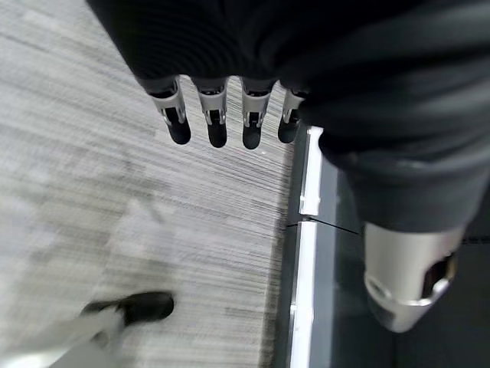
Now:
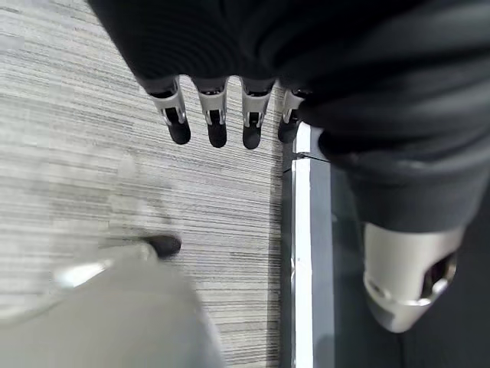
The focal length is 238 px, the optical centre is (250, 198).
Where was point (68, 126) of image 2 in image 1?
[80, 165]
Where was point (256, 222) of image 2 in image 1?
[255, 277]
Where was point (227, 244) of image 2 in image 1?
[222, 298]
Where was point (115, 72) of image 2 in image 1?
[135, 116]
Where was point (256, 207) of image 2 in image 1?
[257, 260]
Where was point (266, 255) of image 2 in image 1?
[262, 313]
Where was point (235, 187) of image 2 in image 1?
[237, 237]
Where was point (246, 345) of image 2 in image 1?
out of view
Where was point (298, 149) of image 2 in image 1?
[304, 211]
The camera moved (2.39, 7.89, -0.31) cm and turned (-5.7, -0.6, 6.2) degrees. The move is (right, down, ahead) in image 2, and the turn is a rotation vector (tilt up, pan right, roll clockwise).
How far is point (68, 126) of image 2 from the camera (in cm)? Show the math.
Same point in image 1: (80, 165)
Lens distortion: small
With the camera's turn undone = (80, 165) rotated by (5.7, 0.6, -6.2) degrees = (77, 160)
Parallax in y = 160 − 126 = 34 px
Pixels from centre = 160 − 198 = -38 px
Depth = (focal length × move down − pixels from centre × move ahead) ÷ parallax = (238 × 7.89 − (-38) × (-0.31)) ÷ 34 = (1877.82 − 11.78) ÷ 34 = 1866.04 ÷ 34 = 54.9 cm
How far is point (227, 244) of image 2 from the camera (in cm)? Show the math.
Same point in image 1: (222, 298)
Lens distortion: small
With the camera's turn undone = (222, 298) rotated by (5.7, 0.6, -6.2) degrees = (235, 273)
Parallax in y = 273 − 244 = 29 px
Pixels from centre = 273 − 198 = 75 px
Depth = (focal length × move down − pixels from centre × move ahead) ÷ parallax = (238 × 7.89 − 75 × (-0.31)) ÷ 29 = (1877.82 − (-23.25)) ÷ 29 = 1901.07 ÷ 29 = 65.6 cm
